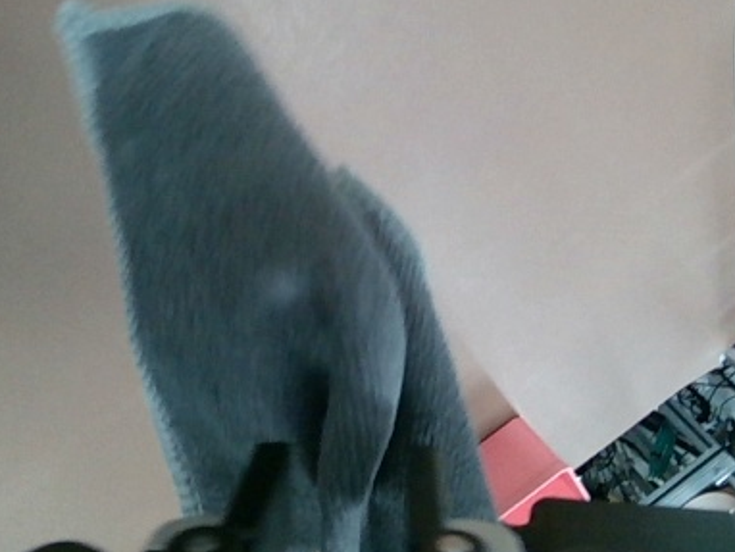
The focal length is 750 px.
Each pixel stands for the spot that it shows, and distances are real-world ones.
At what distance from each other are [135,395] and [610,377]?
2.178 feet

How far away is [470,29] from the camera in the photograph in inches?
21.88

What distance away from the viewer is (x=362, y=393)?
0.534ft

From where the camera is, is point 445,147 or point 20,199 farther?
point 445,147

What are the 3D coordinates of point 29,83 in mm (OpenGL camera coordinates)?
(-197, 113, -435)

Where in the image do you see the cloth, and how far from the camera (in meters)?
(256, 287), 0.172 meters

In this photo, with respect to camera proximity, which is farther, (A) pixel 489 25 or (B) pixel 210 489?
(A) pixel 489 25

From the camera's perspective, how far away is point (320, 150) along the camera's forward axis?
0.565 metres

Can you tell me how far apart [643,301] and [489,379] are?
234mm

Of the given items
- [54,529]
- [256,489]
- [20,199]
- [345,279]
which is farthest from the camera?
[54,529]

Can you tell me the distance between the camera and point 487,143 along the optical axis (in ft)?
2.099

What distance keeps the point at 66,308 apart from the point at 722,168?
70.5 centimetres

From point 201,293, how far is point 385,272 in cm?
4.3

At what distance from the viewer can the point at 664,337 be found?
1029 mm

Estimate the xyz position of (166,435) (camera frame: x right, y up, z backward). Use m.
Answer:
(-0.048, -0.038, -0.181)

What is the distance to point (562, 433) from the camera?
1.068 metres

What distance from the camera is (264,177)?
0.172 metres

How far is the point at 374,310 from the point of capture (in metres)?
0.165
